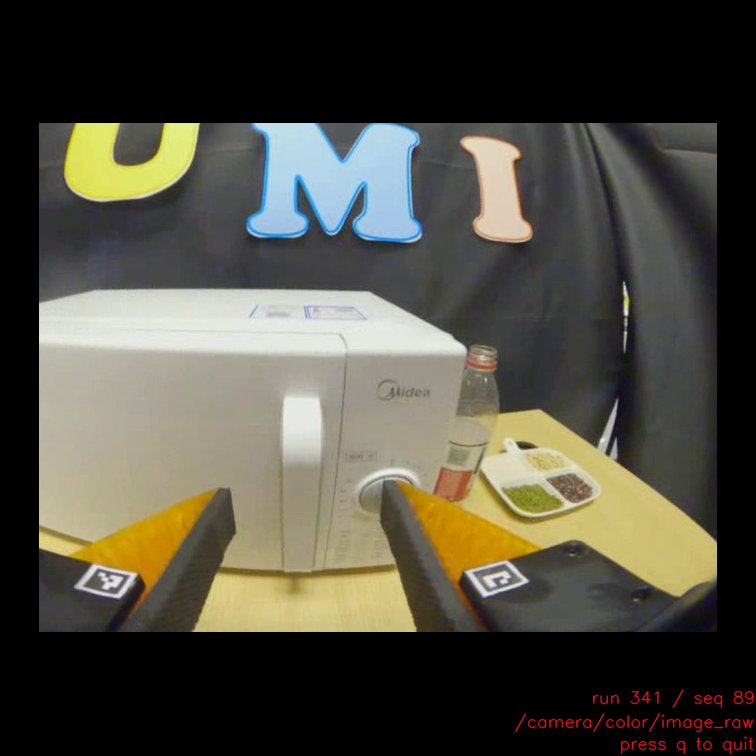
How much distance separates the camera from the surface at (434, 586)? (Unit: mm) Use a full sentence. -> The z-distance from the camera to the surface at (434, 586) is 82 mm.
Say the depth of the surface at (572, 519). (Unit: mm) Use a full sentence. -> Looking through the camera, the surface at (572, 519) is about 411 mm away.
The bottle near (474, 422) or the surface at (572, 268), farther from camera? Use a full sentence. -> In this photo, of the bottle near (474, 422) and the surface at (572, 268), the more distant one is the surface at (572, 268).
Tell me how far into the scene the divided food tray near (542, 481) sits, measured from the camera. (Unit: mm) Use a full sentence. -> In camera coordinates, the divided food tray near (542, 481) has a depth of 484 mm.
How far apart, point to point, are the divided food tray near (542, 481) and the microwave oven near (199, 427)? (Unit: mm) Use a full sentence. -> As the crow flies, the divided food tray near (542, 481) to the microwave oven near (199, 427) is 491 mm.
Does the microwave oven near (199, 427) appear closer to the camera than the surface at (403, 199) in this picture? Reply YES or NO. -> YES
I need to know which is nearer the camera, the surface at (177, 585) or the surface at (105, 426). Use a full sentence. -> For the surface at (177, 585) versus the surface at (105, 426), closer to the camera is the surface at (177, 585).
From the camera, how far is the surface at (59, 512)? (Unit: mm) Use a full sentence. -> In this image, the depth of the surface at (59, 512) is roughly 202 mm.
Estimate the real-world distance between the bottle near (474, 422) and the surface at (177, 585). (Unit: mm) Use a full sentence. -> A straight line from the bottle near (474, 422) to the surface at (177, 585) would be 329 mm long.
